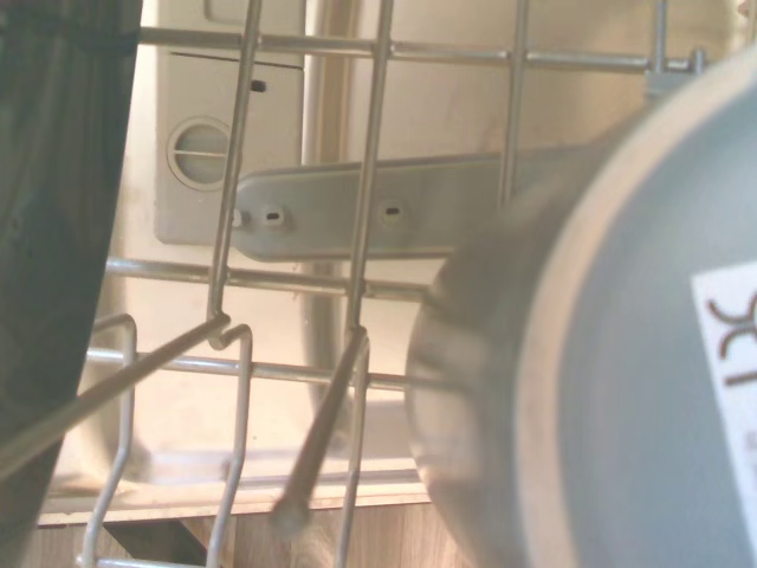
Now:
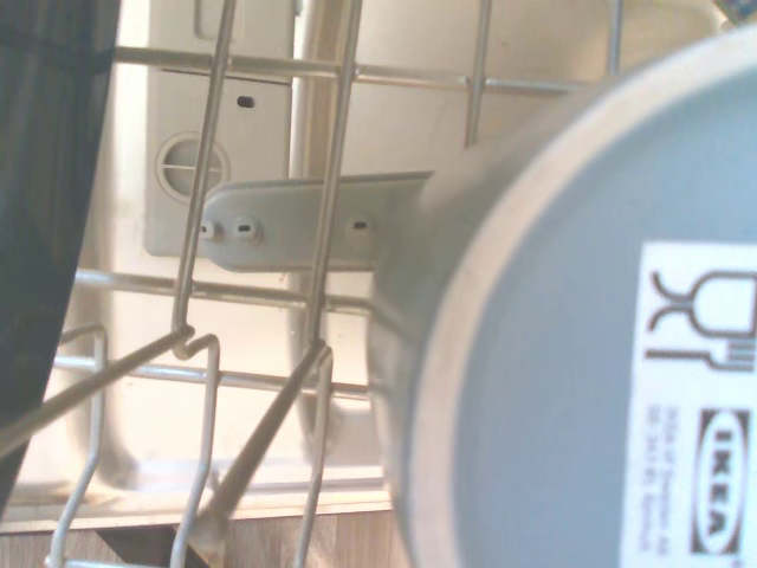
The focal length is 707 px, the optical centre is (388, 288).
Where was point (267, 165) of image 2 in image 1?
[280, 149]
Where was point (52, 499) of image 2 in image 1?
[63, 492]
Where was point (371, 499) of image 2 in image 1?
[387, 493]
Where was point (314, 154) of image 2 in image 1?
[326, 139]
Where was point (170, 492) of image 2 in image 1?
[184, 485]
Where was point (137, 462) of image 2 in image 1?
[150, 454]
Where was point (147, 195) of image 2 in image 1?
[158, 182]
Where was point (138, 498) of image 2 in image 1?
[152, 491]
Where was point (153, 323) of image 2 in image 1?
[165, 313]
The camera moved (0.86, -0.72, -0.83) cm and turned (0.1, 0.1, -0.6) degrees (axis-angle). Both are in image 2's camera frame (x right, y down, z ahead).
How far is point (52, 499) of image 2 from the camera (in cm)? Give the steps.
In image 1: (63, 492)
Lens distortion: small
Without the rotation = (63, 492) rotated by (-0.1, -0.1, 0.6) degrees = (59, 490)
Disparity in y = 490 - 499 = -9 px, too small to triangulate
Depth ~ 39.6 cm
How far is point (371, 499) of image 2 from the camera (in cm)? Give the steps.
In image 1: (387, 493)
Lens distortion: small
Without the rotation = (387, 493) rotated by (-0.1, -0.1, 0.6) degrees = (384, 494)
Disparity in x = 384 - 371 = 13 px
Pixels from centre = 384 - 388 = -4 px
Depth = (focal length * move right - pixels from centre * move ahead) / disparity = (707 * 0.86 - (-4) * (-0.83)) / 13 = (608.02 - 3.32) / 13 = 604.7 / 13 = 46.5 cm
